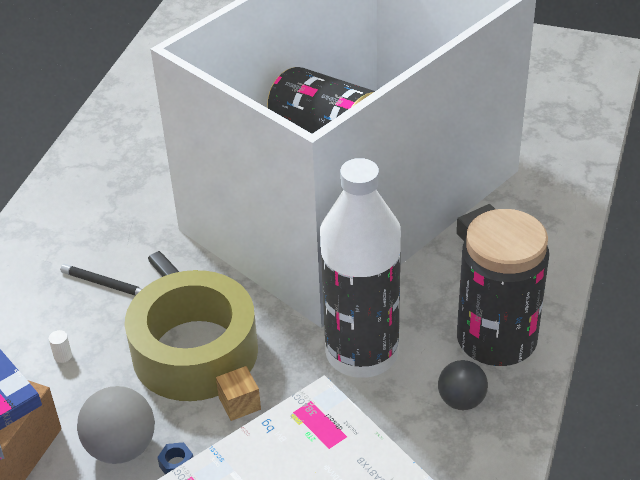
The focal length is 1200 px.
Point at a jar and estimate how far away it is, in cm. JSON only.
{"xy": [502, 287], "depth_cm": 99.2}
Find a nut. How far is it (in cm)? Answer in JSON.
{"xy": [173, 453], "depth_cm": 100.3}
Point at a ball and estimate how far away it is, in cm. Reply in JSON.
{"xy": [462, 385], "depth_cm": 100.5}
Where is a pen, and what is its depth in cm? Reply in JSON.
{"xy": [100, 279], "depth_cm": 115.2}
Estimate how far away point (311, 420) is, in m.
0.999
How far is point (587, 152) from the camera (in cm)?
127.9
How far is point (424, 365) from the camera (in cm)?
107.1
